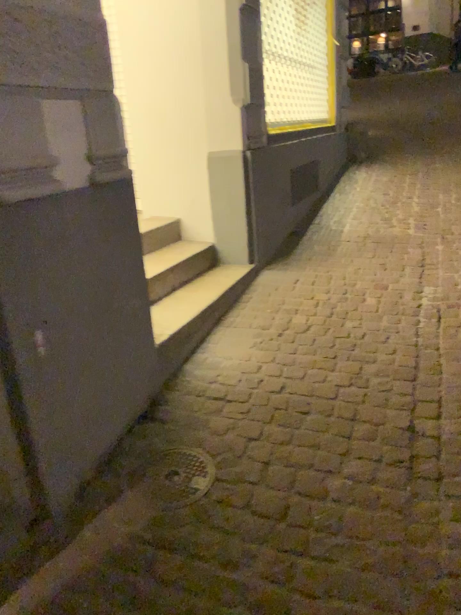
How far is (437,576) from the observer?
1385mm

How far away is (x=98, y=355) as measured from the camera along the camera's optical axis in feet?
5.96

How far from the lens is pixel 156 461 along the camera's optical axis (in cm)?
186

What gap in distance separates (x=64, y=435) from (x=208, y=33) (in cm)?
255

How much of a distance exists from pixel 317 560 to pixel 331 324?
4.78 ft

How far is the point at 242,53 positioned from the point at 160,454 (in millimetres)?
2459

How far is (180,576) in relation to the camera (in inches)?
55.8

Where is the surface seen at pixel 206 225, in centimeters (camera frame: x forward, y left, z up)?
(351, 16, 52)

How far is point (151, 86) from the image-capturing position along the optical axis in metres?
3.42

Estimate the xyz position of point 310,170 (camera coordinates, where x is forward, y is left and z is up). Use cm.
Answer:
(463, -73, 119)

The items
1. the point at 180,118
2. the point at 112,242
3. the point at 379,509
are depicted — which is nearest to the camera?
the point at 379,509

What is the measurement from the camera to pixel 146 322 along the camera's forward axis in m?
2.13

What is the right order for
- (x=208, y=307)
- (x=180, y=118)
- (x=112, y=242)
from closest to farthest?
(x=112, y=242)
(x=208, y=307)
(x=180, y=118)

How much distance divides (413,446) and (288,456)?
0.46 meters

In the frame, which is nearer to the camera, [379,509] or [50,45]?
[50,45]

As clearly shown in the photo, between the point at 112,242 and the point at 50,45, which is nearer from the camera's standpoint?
the point at 50,45

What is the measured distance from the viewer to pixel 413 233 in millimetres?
3951

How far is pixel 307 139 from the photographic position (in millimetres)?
4477

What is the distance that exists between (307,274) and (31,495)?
7.44 ft

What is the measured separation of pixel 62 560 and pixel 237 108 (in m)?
2.65

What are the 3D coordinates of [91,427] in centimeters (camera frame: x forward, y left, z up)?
(179, 49, -45)

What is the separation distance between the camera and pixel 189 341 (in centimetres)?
256
